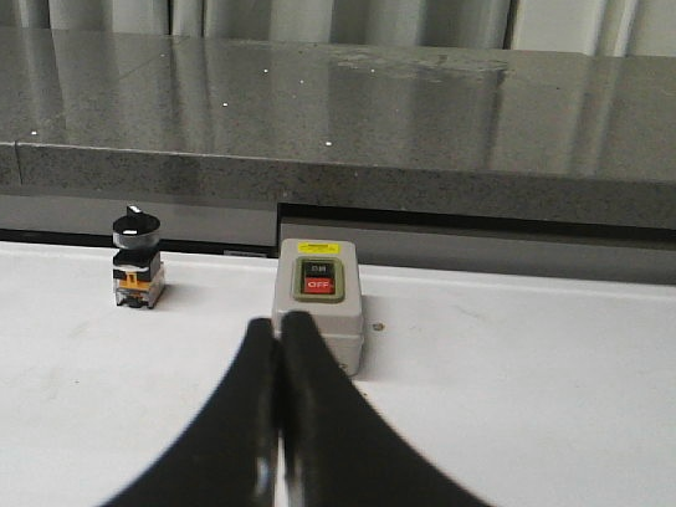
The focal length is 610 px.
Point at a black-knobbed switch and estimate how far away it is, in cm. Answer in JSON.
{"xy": [137, 259], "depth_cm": 44.5}
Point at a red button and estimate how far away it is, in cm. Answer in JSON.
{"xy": [319, 286], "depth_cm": 40.2}
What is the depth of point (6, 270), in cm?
51.0
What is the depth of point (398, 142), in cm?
55.2
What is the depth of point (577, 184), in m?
0.48
